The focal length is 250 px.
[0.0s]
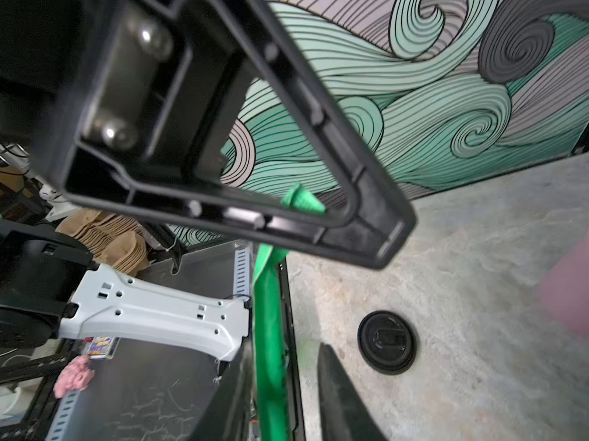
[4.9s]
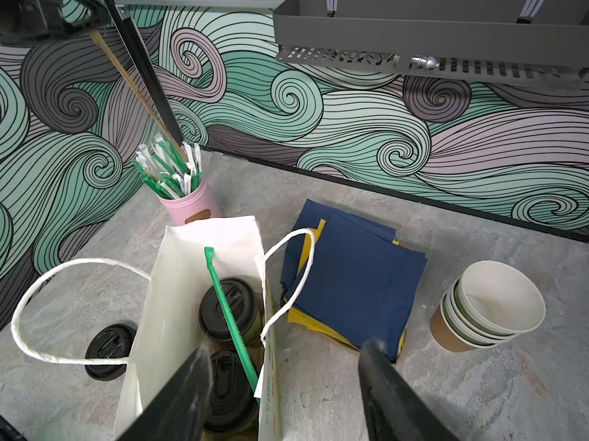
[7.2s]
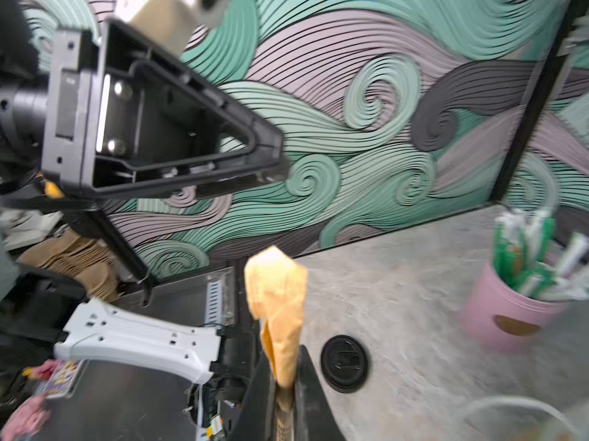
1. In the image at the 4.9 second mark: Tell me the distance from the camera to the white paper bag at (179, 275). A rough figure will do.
31 centimeters
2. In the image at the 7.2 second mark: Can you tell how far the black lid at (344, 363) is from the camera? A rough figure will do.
46 centimeters
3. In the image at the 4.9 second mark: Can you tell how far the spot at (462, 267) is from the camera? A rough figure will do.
53 centimeters
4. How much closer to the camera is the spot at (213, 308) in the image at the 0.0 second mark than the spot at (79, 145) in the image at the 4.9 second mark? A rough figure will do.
29 centimeters
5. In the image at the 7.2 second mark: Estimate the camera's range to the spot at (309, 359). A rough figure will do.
9 centimeters
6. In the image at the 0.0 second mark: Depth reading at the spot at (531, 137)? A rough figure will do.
58 centimeters
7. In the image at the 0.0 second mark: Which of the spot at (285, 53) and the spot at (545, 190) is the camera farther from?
the spot at (545, 190)
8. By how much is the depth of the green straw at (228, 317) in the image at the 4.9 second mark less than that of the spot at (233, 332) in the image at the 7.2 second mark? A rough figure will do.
9 centimeters
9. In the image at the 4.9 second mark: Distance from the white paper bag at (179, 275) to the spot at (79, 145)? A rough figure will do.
55 centimeters
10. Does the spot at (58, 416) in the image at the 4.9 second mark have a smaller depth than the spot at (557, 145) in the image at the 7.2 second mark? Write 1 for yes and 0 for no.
1
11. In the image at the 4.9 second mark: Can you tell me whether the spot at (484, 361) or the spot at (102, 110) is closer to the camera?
the spot at (484, 361)
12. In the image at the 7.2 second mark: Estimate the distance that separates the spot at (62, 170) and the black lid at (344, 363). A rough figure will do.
48 centimeters
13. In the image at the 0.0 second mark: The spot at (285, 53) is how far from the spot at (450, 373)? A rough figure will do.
47 centimeters
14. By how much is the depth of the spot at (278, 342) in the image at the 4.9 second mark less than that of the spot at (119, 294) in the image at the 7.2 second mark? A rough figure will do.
21 centimeters
